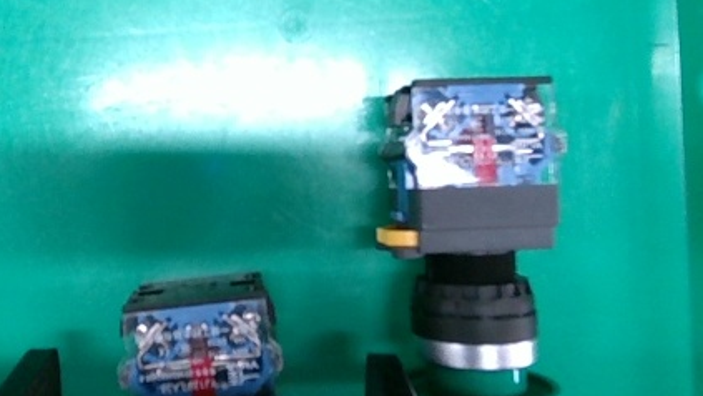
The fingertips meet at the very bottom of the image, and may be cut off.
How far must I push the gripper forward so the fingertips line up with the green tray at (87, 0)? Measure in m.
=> 0.017
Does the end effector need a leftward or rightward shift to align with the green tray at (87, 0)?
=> left
